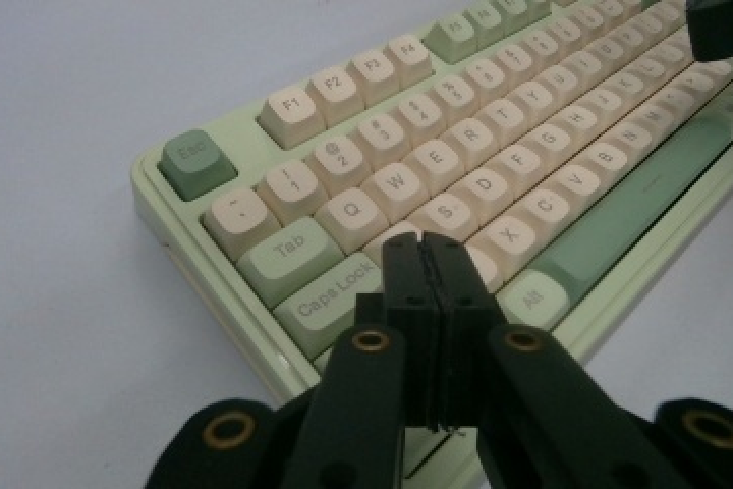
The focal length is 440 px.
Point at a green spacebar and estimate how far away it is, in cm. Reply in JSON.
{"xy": [589, 247], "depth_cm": 14.1}
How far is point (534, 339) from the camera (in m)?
0.07
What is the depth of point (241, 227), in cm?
12.9
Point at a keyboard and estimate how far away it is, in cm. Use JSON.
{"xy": [530, 131], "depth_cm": 17.5}
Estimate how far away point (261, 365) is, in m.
0.13
